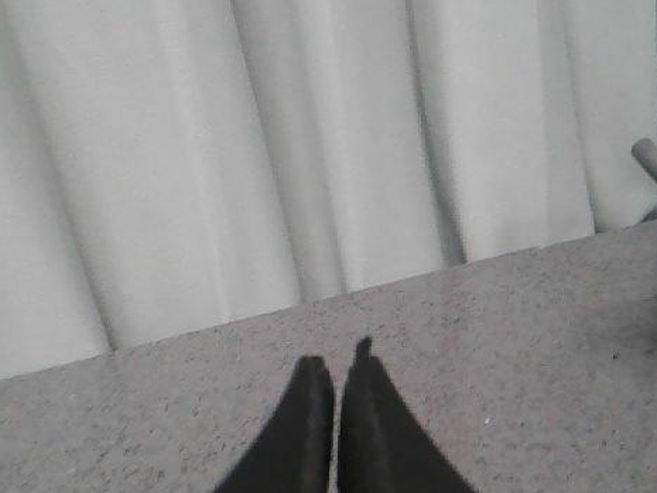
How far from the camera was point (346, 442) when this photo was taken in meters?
0.098

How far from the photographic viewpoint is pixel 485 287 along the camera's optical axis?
581 mm

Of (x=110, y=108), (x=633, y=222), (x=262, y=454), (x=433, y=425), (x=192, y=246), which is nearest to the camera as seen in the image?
(x=262, y=454)

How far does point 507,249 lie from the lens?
63.5 centimetres

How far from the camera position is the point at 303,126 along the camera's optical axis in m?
0.557

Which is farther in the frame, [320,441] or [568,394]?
[568,394]

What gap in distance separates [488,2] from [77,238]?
1.214 feet

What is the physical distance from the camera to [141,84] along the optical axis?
51.5cm

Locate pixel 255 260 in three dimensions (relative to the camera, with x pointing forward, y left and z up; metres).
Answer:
(0.566, 0.059, -0.011)

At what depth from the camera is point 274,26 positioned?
20.58 inches

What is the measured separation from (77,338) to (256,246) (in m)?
0.154

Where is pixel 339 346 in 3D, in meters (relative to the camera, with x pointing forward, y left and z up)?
(0.526, -0.009, -0.075)

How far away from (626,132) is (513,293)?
0.220 m

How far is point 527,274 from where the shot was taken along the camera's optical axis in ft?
1.942

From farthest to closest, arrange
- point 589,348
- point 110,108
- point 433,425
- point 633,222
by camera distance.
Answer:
point 633,222 > point 110,108 > point 589,348 > point 433,425

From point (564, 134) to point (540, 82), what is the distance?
0.199 ft

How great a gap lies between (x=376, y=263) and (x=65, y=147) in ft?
0.873

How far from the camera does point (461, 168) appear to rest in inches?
23.60

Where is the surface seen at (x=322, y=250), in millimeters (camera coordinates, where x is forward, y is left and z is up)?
(606, 5, -4)

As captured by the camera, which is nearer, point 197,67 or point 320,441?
point 320,441

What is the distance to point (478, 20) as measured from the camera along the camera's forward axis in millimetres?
543

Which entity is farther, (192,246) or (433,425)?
(192,246)

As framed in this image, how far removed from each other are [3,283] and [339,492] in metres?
0.474
